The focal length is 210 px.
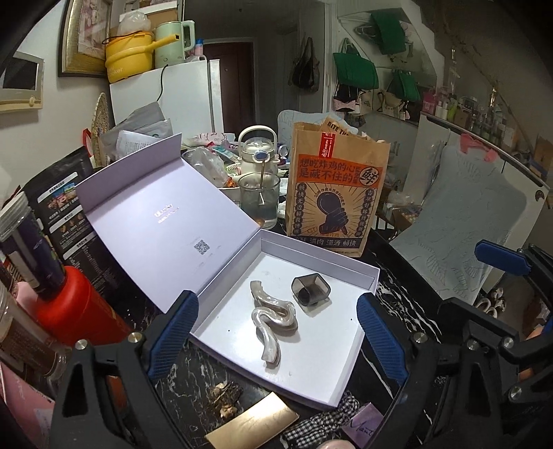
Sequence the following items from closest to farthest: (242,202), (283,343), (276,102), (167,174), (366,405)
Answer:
(366,405)
(283,343)
(167,174)
(242,202)
(276,102)

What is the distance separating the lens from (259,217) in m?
0.464

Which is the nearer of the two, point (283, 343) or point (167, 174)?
point (283, 343)

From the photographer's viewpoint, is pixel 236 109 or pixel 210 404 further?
pixel 236 109

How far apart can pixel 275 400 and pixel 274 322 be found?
0.346ft

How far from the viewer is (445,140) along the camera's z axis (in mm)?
1039

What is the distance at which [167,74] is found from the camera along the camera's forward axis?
24.06 inches

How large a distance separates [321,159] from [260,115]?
3.516 m

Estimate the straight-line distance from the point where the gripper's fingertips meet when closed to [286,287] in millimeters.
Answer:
222

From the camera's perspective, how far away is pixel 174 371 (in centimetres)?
22.7

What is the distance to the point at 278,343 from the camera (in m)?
0.258

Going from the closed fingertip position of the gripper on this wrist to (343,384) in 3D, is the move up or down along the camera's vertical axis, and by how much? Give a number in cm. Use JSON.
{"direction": "down", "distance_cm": 13.0}

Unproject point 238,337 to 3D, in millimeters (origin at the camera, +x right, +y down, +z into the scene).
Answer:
(-53, 148, 274)

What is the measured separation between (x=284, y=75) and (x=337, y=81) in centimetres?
109.3

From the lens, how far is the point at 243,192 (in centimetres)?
43.9

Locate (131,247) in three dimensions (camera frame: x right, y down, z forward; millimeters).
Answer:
(-204, 19, 249)

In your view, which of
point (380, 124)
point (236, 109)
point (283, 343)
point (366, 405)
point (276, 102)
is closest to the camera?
point (366, 405)

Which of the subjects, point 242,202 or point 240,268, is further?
point 242,202

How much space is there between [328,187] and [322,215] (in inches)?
2.03

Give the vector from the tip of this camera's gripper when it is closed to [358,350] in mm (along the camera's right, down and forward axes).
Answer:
(96, 100, 75)

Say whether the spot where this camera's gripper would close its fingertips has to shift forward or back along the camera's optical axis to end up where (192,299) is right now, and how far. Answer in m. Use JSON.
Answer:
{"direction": "back", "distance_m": 0.032}

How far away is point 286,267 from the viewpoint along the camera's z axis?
37.9cm

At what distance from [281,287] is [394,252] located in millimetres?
260

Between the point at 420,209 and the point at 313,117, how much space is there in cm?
124.8

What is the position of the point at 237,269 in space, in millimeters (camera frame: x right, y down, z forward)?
(-63, 59, 343)

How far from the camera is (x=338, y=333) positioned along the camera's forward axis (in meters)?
0.279

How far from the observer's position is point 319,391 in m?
0.211
